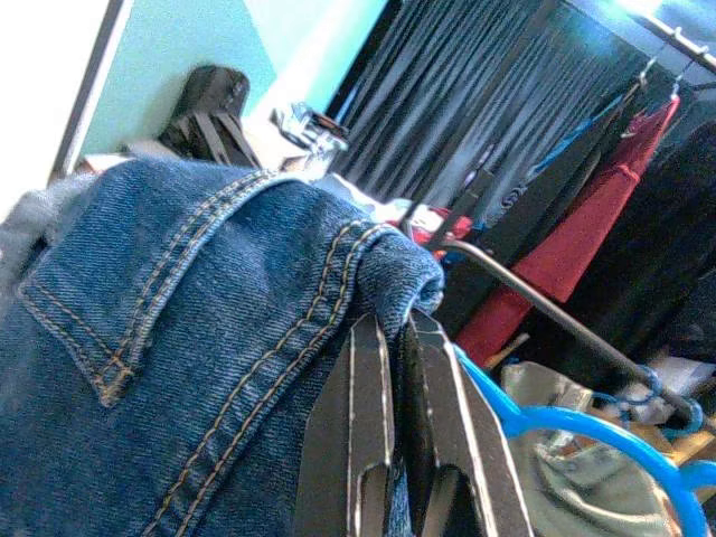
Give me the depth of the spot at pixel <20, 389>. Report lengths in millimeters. The spot at pixel <20, 389> lies at roughly 122 mm from the camera.
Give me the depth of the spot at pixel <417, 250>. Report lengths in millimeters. The spot at pixel <417, 250> lies at roughly 107 mm from the camera.
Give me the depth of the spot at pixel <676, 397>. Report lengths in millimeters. The spot at pixel <676, 397> lies at roughly 689 mm from the camera.
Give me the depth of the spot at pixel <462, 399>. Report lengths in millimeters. The spot at pixel <462, 399> lies at roughly 73 mm from the camera.
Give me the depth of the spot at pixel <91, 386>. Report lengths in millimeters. The spot at pixel <91, 386> lies at roughly 114 mm from the camera.
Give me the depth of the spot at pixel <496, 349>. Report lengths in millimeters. The spot at pixel <496, 349> lies at roughly 845 mm from the camera.
